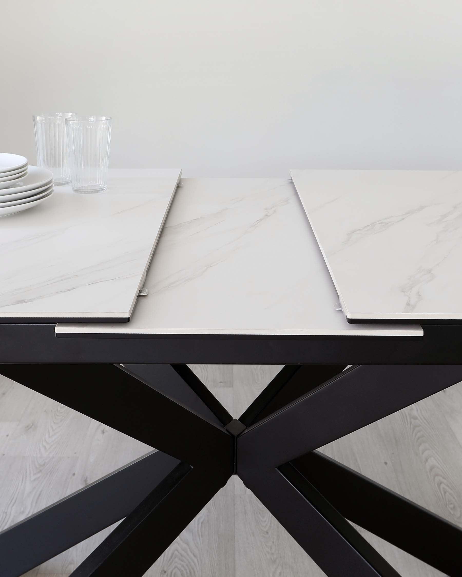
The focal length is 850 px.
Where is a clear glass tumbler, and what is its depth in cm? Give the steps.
Position in the image: (88, 151)
Endpoints: (88, 116), (89, 192)
Span in the image = √((89 − 88)² + (192 − 116)²) = 76 px
Physical span ≈ 12.7 cm
Distance = focal length × physical span / span in the image = 850 × 12.7 / 76 = 142.0 cm
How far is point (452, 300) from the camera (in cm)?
108.2
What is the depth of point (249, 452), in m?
1.37
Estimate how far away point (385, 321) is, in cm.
105.0
